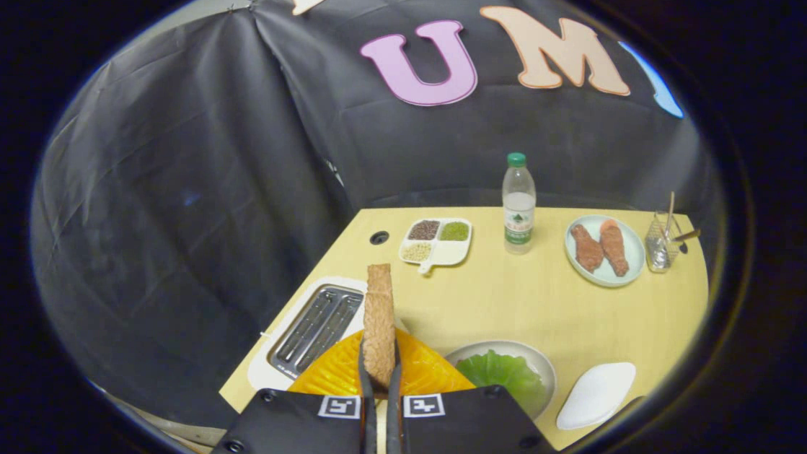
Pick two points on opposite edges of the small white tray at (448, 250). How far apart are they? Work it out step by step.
Physical span: about 15.9 cm
Opposite edges: (399, 246), (469, 246)
Span in the image = 469 - 399 = 70 px
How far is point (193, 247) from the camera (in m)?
0.50
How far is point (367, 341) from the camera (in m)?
0.10
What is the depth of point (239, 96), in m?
0.48
